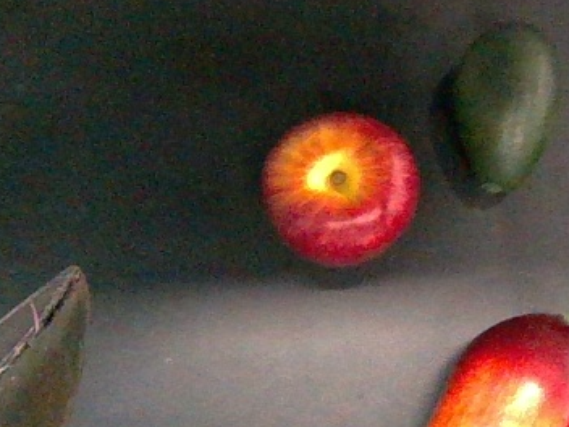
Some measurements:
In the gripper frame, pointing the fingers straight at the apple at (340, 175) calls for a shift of 1 centimeter right and 9 centimeters down.
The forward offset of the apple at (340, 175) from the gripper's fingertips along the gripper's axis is 17 centimeters.
